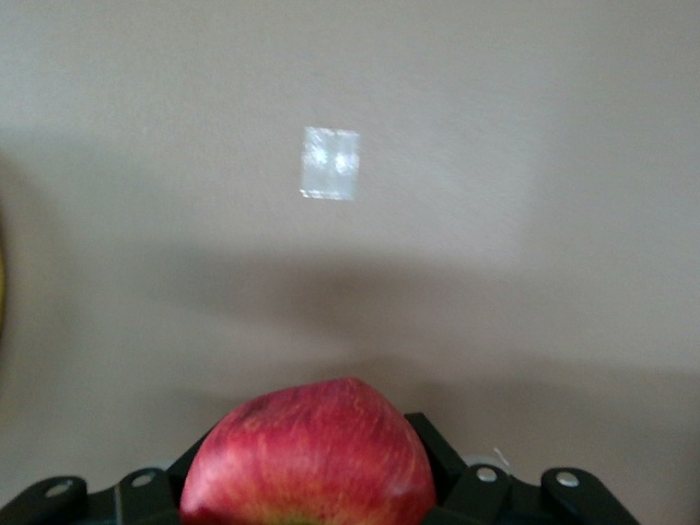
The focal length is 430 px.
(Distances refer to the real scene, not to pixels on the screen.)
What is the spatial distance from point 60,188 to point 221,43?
9.6 cm

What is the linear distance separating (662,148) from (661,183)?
1.5 centimetres

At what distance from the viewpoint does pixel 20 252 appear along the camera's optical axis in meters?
0.192

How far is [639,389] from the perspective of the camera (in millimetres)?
192

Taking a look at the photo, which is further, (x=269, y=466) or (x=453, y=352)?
(x=453, y=352)

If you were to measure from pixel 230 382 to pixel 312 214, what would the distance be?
3.39 inches

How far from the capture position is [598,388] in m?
0.192

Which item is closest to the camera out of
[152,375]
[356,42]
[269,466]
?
[269,466]

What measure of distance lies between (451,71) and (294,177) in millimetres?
80

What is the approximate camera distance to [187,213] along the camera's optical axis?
0.188m

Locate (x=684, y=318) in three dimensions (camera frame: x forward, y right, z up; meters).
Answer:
(0.187, 0.147, -0.023)

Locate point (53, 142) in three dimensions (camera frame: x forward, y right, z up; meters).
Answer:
(0.186, -0.133, 0.055)

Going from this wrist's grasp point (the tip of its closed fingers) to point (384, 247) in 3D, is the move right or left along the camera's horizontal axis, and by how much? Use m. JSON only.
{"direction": "right", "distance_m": 0.024}

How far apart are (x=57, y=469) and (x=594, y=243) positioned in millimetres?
273

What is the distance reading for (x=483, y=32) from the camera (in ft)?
0.573

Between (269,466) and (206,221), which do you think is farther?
(206,221)

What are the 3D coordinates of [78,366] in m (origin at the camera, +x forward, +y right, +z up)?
(0.198, -0.130, -0.047)

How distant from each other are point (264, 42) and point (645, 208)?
178 mm

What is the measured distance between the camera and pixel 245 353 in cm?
19.4

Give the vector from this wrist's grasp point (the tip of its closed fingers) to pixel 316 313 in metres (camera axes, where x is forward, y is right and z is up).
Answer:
(0.027, -0.006, 0.042)

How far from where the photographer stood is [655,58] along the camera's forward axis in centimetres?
17.4

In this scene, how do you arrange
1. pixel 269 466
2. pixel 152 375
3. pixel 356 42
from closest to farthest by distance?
pixel 269 466, pixel 356 42, pixel 152 375

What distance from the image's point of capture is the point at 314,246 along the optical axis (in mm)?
188

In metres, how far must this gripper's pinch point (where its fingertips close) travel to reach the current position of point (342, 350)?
0.038

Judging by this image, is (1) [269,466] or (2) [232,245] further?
(2) [232,245]

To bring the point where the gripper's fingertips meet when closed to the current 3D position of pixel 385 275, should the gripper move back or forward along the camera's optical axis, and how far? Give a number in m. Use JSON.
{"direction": "forward", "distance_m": 0.024}

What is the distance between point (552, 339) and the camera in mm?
190
